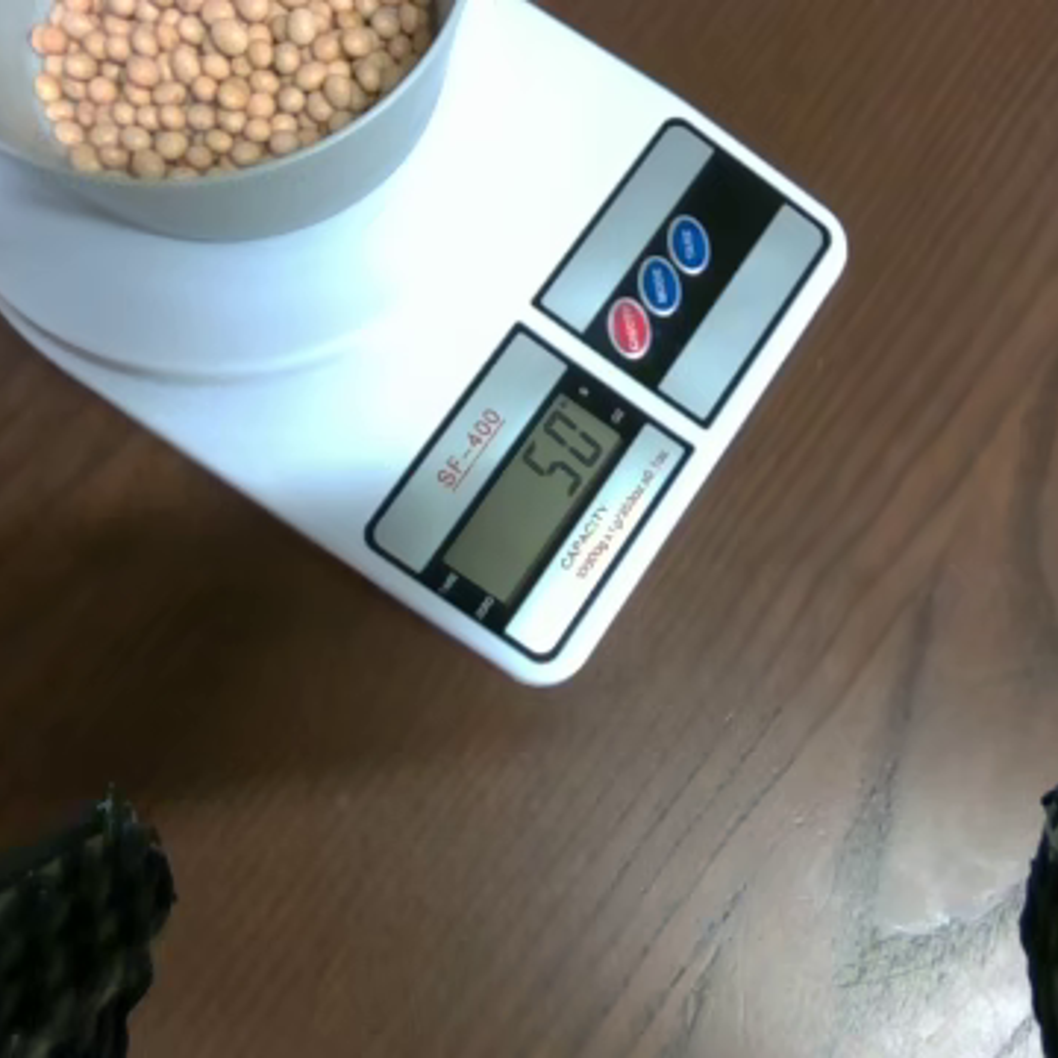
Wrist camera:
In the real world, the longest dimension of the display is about 5 cm.
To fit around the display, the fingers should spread 2 cm.
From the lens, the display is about 24 cm away.
